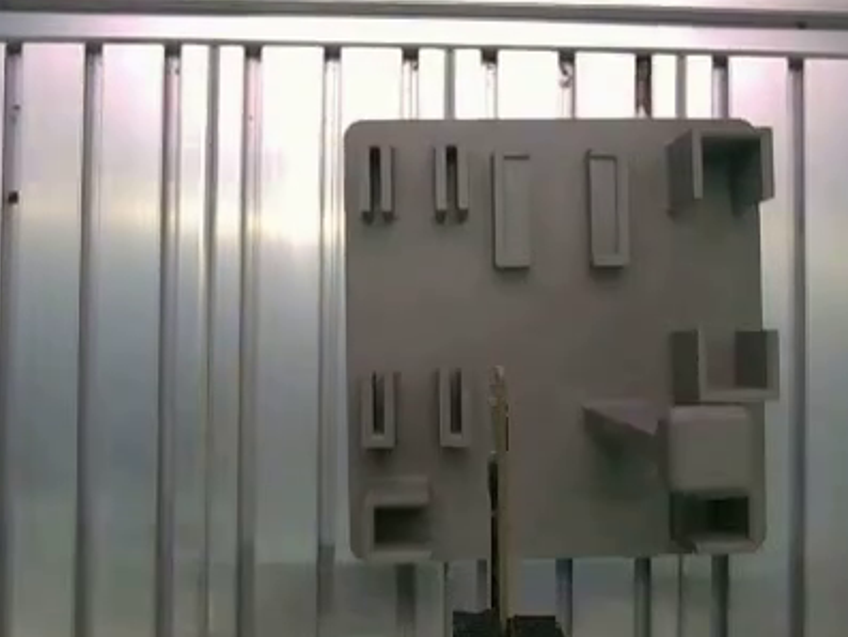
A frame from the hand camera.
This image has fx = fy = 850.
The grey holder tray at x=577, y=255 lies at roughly 42.1cm from the camera.
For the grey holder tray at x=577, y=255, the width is 20.2cm.
